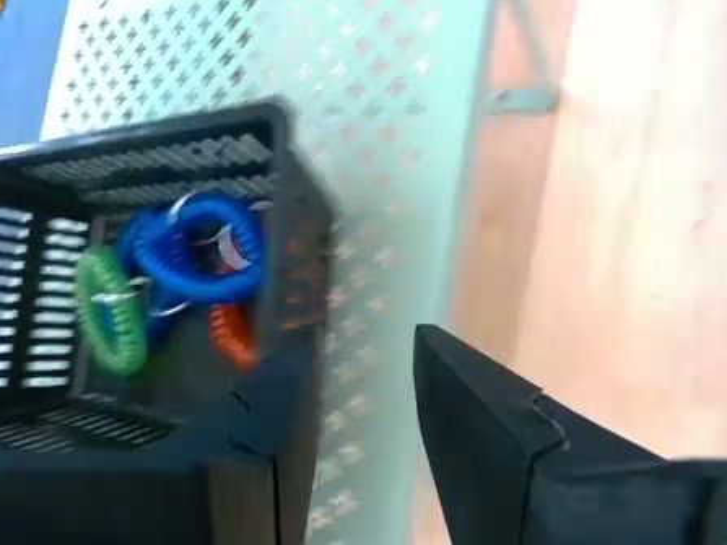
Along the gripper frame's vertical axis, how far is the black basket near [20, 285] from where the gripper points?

down by 3.5 centimetres

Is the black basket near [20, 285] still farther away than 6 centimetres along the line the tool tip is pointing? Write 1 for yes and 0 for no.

1

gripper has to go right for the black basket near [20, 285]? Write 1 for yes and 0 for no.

0

